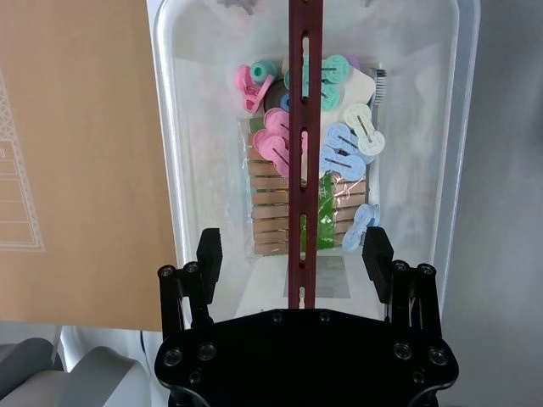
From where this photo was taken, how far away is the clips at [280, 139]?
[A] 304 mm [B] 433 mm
[A]

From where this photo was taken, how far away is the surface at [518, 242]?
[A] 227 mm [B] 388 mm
[B]

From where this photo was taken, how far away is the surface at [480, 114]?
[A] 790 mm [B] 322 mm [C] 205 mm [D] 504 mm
[B]

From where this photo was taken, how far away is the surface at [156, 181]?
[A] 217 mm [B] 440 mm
[B]

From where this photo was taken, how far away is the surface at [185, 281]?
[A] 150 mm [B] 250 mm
[A]

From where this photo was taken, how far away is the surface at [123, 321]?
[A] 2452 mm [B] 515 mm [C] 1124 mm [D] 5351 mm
[B]

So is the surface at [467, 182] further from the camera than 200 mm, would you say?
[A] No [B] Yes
[B]

